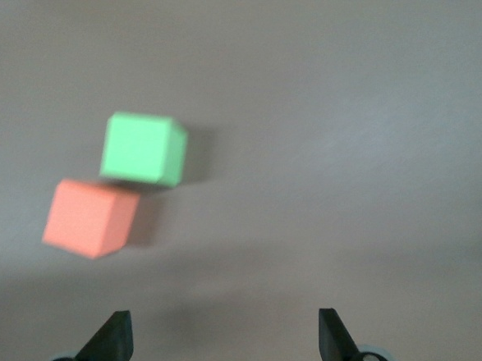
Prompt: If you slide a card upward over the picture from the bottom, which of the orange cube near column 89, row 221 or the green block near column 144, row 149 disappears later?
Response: the green block

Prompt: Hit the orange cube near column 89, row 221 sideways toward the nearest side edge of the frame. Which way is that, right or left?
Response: left

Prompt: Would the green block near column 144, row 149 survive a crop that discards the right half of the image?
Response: yes

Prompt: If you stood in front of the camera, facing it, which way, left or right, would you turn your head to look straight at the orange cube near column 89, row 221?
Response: right

